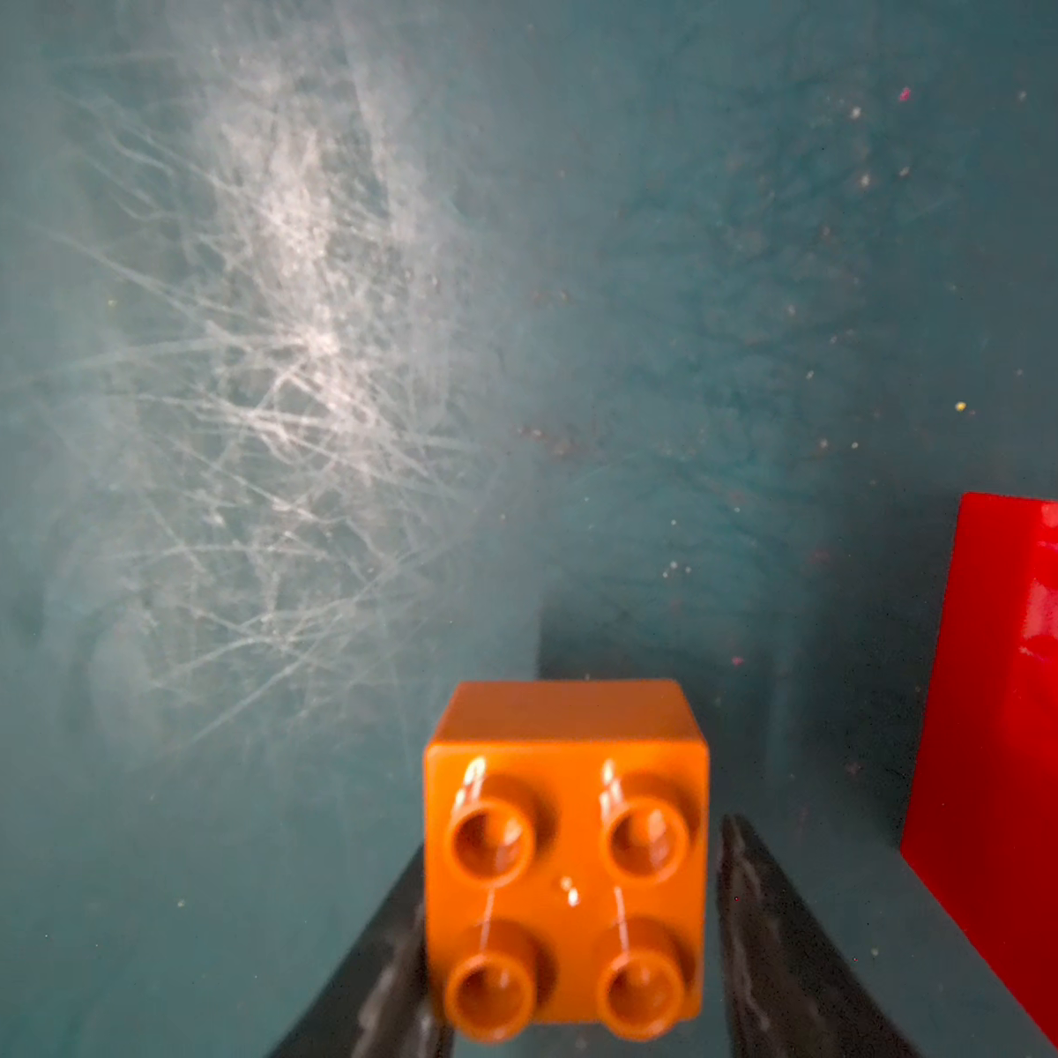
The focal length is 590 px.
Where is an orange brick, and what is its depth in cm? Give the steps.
Position in the image: (564, 769)
Edge pixels: (425, 861), (706, 861)
Size in pixels = 706 - 425 = 281 px
Actual size ≈ 3.2 cm
Depth = focal length · actual size / size in pixels = 590 · 3.2 / 281 = 6.7 cm
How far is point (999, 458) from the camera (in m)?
0.105
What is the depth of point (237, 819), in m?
0.106
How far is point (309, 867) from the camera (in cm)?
10.7
